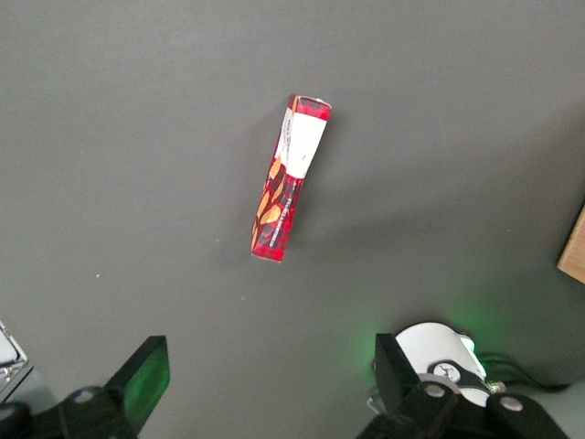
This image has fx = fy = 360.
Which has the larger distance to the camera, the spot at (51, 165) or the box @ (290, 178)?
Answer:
The spot at (51, 165).
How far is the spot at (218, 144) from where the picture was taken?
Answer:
516 mm.
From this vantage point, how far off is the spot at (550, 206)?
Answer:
585 mm.
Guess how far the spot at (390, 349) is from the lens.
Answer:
128 mm.
